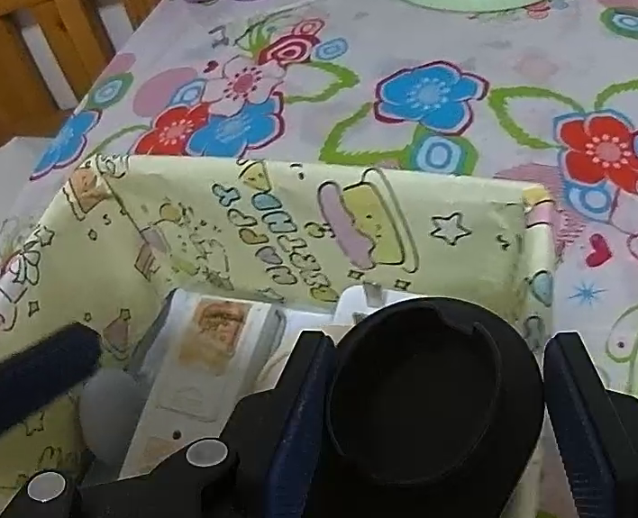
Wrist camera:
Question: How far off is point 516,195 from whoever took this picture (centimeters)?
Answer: 16.8 centimeters

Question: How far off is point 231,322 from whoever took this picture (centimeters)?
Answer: 24.6 centimeters

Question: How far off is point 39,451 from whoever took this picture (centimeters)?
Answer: 20.3 centimeters

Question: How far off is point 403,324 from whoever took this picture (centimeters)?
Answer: 12.1 centimeters

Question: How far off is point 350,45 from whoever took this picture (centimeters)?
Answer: 41.8 centimeters

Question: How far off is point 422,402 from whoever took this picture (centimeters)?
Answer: 11.5 centimeters

